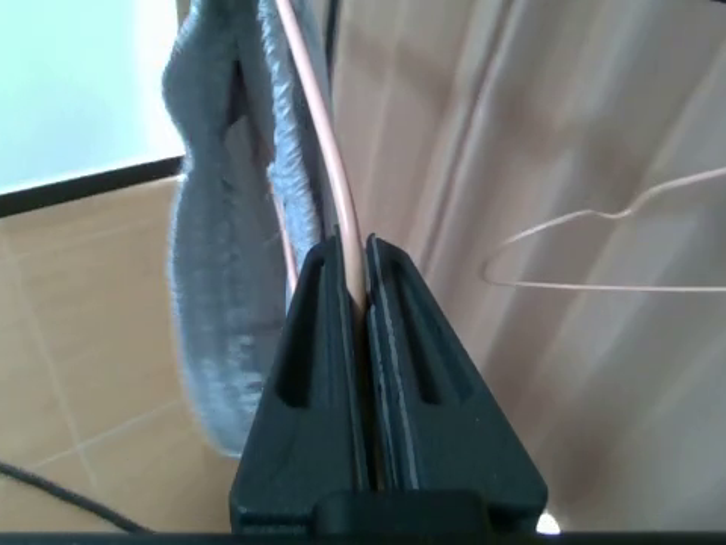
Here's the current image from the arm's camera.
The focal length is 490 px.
**Question:** Depth-wise, which is further back, the point at column 26, row 291 or the point at column 179, row 491?
**Answer:** the point at column 26, row 291

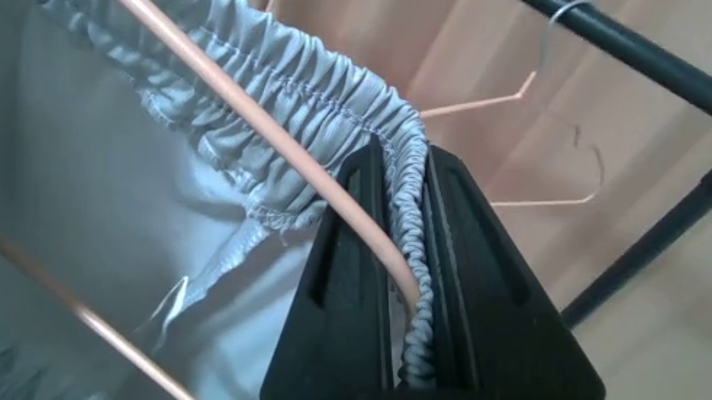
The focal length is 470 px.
**Question:** Depth-wise, which is further back, the point at column 524, row 21 or the point at column 696, row 47?
**Answer:** the point at column 524, row 21

